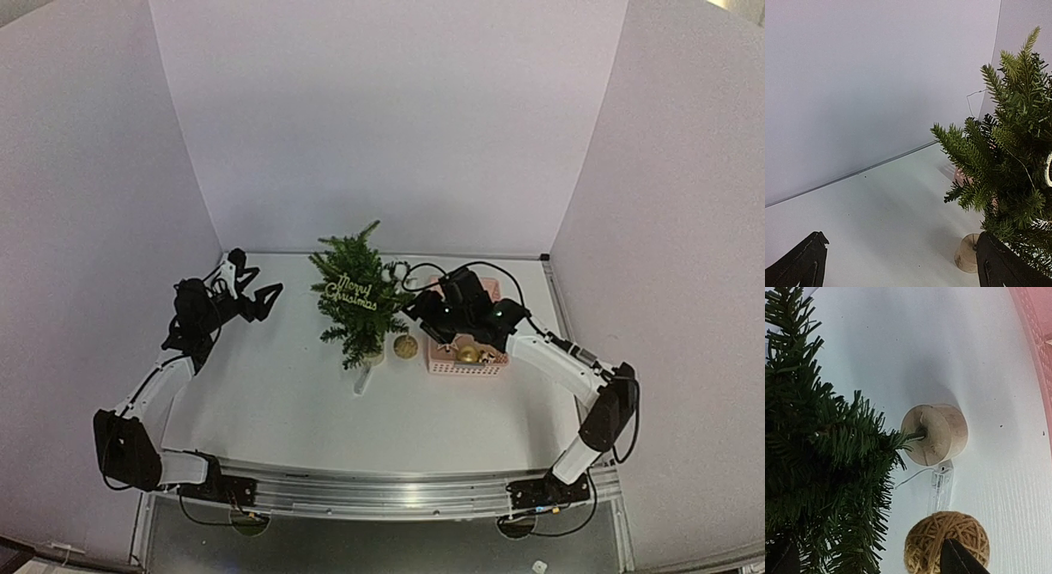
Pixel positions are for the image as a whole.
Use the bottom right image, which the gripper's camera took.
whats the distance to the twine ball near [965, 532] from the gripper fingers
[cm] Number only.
6.2
